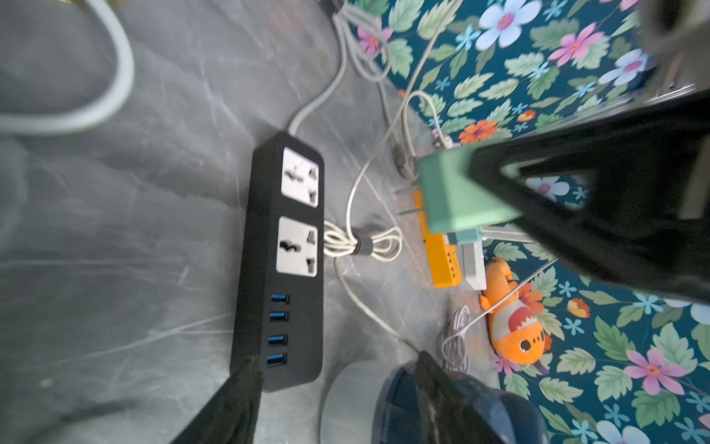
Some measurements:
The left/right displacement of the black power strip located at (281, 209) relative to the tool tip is 4.0cm to the left.
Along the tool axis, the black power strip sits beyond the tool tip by 8.7cm.
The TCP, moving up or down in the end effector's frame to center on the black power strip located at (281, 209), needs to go 2.2cm up.
